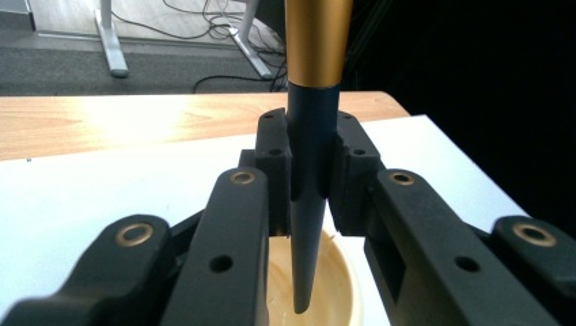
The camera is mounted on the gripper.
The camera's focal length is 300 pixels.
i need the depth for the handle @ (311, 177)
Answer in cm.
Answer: Roughly 10.3 centimetres.
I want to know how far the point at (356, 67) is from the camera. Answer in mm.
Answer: Roughly 1502 millimetres.
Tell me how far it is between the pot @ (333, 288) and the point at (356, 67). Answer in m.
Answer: Roughly 1.487 metres.
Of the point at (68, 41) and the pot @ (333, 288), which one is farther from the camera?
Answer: The point at (68, 41).
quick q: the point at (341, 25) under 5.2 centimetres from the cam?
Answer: No.
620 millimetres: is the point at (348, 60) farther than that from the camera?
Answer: Yes.
